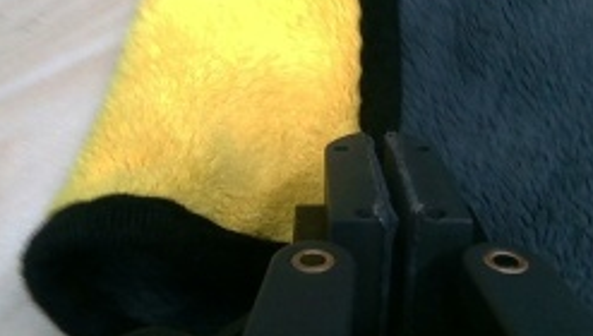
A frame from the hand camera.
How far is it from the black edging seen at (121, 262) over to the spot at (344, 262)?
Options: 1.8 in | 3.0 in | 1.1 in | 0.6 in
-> 1.8 in
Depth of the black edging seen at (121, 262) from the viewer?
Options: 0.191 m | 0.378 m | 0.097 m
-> 0.097 m
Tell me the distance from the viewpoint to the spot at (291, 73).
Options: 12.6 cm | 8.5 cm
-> 12.6 cm
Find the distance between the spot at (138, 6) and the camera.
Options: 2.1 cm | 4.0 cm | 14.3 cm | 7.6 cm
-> 14.3 cm
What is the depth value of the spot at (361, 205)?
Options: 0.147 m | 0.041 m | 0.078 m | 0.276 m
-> 0.078 m
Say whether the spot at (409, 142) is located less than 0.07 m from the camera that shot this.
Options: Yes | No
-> No
